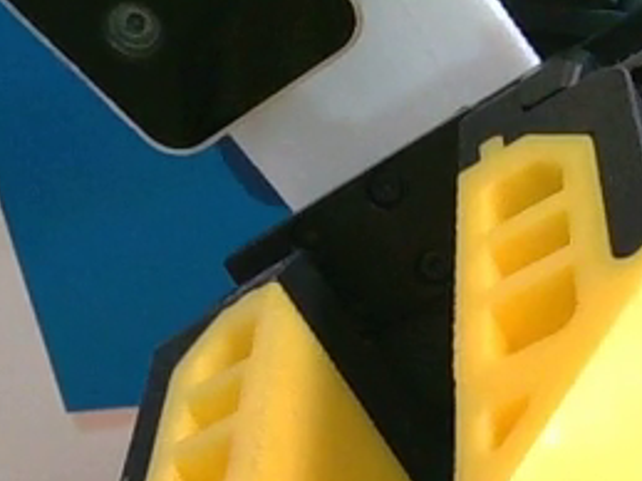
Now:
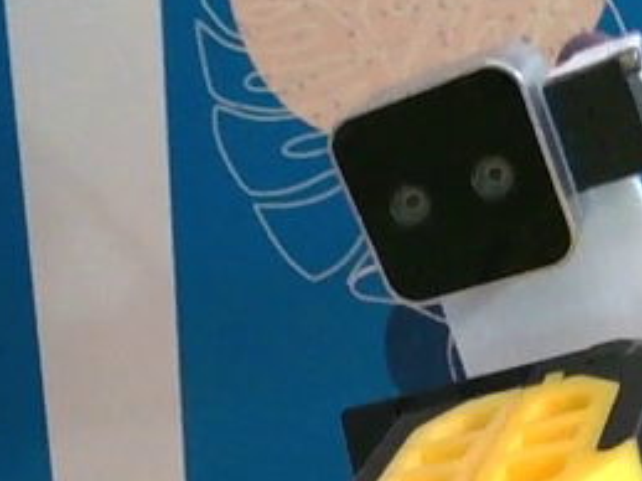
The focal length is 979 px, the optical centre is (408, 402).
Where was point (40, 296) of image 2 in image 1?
out of view
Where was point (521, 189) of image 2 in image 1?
moved
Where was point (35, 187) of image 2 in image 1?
out of view
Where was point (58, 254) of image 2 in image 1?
out of view
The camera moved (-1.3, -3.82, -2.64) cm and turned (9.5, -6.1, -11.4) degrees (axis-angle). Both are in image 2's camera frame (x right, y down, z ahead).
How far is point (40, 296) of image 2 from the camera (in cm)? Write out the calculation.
In image 1: out of view, so can't triangulate
Estimated depth ~ 70.4 cm
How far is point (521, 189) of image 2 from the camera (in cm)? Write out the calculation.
In image 1: it moved, so can't triangulate
Estimated depth ~ 18.7 cm
